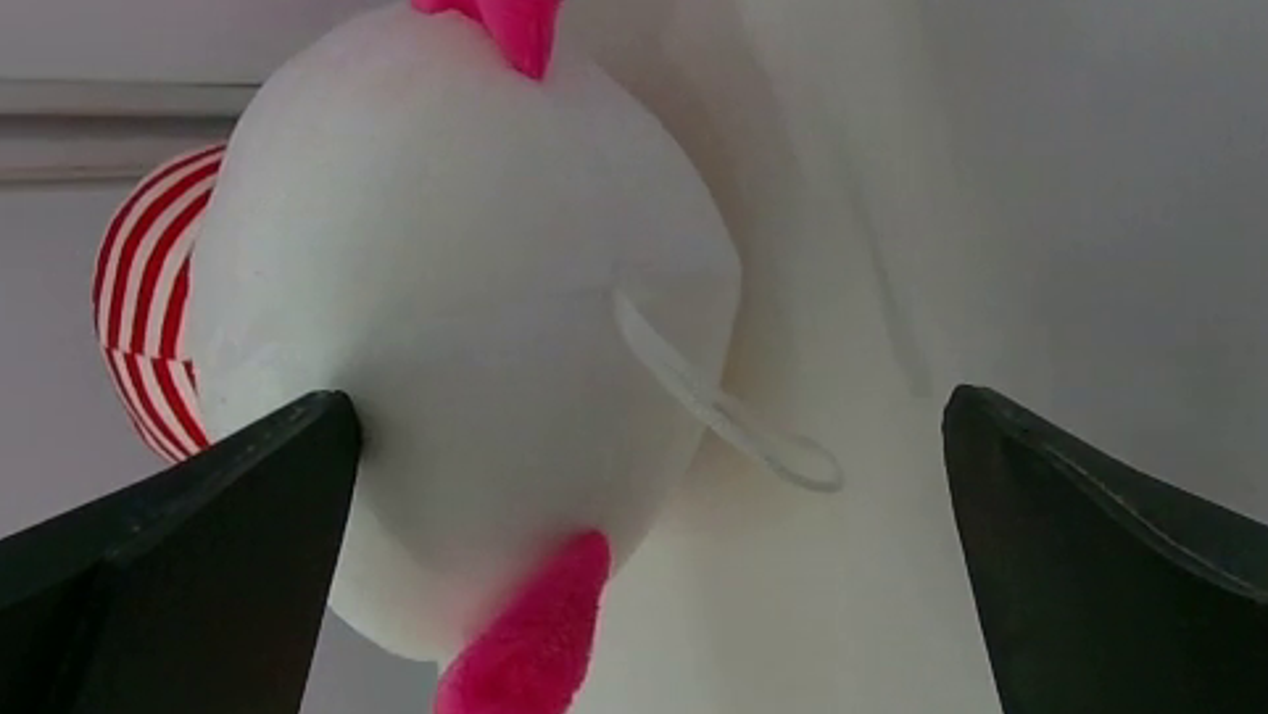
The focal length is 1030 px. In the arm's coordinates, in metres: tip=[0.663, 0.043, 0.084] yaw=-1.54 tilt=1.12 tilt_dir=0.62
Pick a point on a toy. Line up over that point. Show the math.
Toy: at (449, 230)
Where the gripper would land: (708, 407)
Gap right in the image ≈ -0.014 m
Gap up in the image ≈ 0.026 m
Image right, in the arm's axes = (cos(yaw), sin(yaw)) = (cos(-1.54), sin(-1.54)) = (0.031, -1.000)
Image up, in the arm's axes = (-sin(yaw), cos(yaw)) = (1.000, 0.031)
Move = gap right × image right + gap up × image up = -0.014 × (0.031, -1.000) + 0.026 × (1.000, 0.031) = (0.026, 0.015) m
Goal = tip + move = (0.663, 0.043) + (0.026, 0.015) = (0.689, 0.058) m
Distance to move = √(0.026² + 0.015²) = 0.030 m
Lined up already (within 0.02 m)? 0.030 ≥ 0.02, so no
